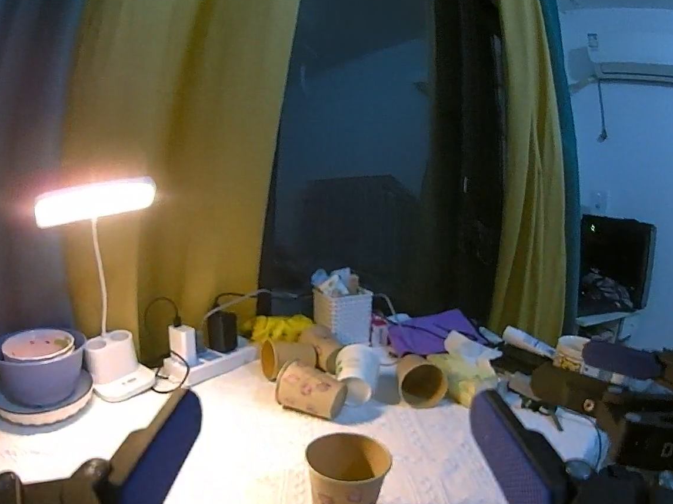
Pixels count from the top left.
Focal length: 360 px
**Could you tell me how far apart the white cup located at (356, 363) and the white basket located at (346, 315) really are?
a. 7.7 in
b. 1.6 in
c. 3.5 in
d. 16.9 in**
a

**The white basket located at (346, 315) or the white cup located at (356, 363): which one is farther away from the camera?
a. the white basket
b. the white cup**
a

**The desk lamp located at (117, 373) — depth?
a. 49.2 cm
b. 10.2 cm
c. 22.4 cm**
a

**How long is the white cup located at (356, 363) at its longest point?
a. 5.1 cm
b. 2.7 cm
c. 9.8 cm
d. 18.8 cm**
c

